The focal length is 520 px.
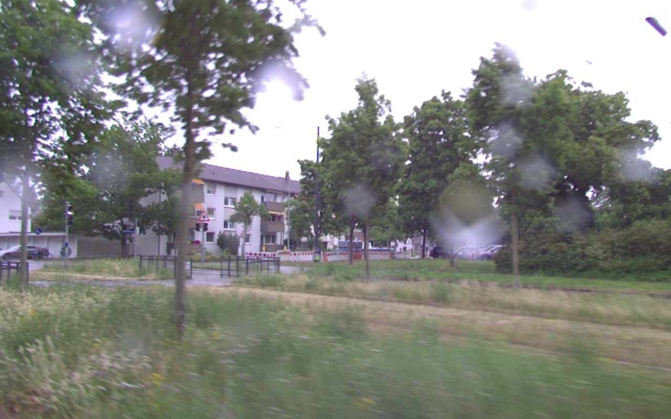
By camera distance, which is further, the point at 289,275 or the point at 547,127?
the point at 289,275

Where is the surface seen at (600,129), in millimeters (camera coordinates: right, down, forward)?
(13344, -3936, 25574)

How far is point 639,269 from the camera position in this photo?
2119 centimetres

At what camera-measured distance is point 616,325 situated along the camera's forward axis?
980 centimetres

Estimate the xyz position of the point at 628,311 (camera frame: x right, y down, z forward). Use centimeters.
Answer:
(607, 204, 1031)

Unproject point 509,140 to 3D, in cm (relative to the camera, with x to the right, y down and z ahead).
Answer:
(447, -170, 1316)

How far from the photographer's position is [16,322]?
7.44 meters

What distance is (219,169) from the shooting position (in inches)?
2807

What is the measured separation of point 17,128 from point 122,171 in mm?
40237

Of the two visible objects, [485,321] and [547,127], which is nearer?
[485,321]

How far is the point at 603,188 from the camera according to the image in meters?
24.3

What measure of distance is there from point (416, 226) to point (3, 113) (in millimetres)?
52171

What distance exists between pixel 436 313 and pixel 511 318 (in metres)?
1.70

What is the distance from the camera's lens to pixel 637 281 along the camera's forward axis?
18197mm

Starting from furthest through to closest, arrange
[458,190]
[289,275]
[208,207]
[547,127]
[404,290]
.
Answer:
1. [208,207]
2. [458,190]
3. [289,275]
4. [404,290]
5. [547,127]

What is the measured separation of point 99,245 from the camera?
55.9 meters

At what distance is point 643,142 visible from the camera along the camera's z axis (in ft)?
81.1

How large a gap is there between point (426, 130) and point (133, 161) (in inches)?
1207

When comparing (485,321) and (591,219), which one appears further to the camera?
(591,219)

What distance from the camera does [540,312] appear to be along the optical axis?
11254mm

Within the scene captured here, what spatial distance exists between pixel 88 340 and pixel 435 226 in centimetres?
4706

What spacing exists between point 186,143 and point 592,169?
2319 cm

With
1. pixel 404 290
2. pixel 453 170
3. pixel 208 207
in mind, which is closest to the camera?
pixel 404 290
